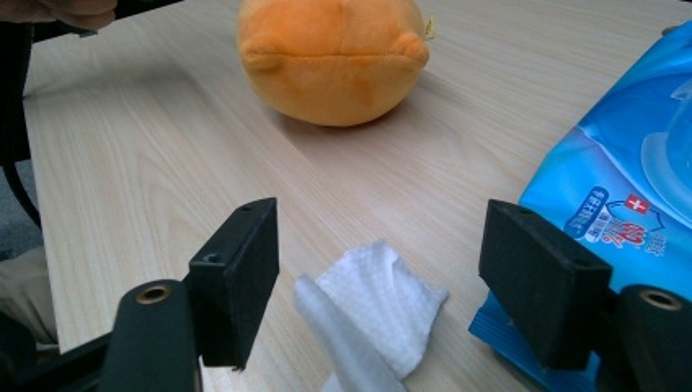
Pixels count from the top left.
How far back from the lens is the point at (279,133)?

11 inches

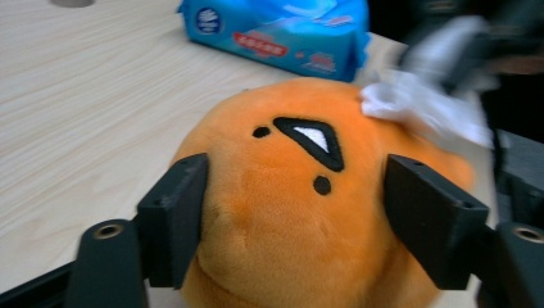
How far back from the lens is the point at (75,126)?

8 inches

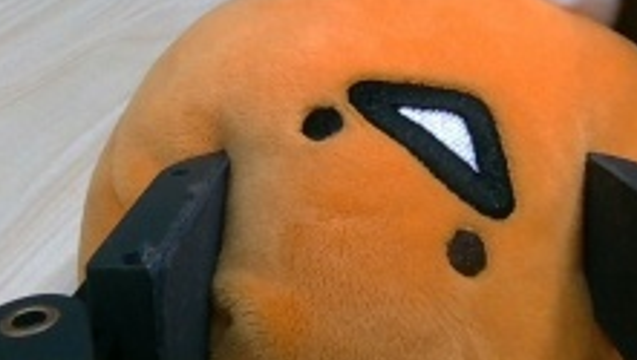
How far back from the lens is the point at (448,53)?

4 inches

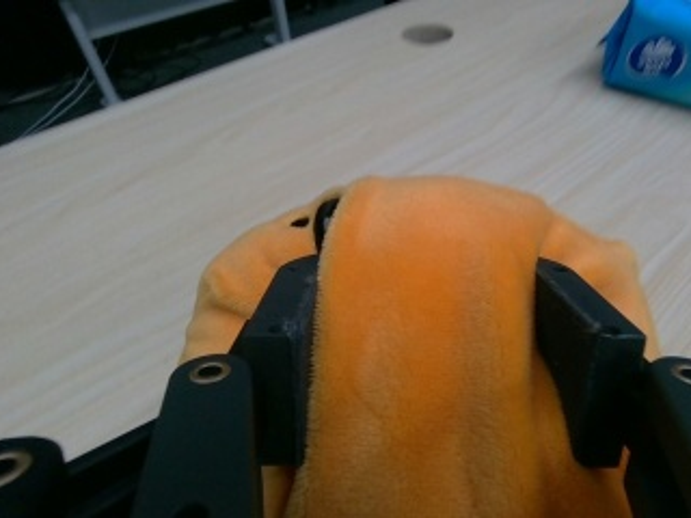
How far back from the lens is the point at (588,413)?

3 inches

